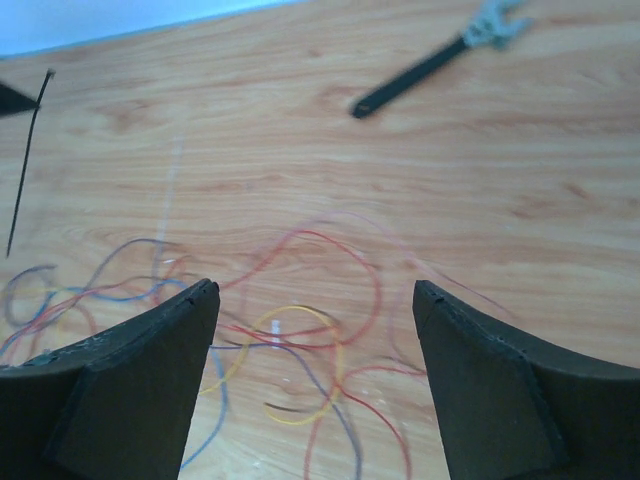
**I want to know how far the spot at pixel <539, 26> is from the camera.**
Around 36.4 cm

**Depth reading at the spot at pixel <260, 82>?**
Around 46.9 cm

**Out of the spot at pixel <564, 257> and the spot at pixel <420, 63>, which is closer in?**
The spot at pixel <564, 257>

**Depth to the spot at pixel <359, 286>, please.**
Around 34.2 cm

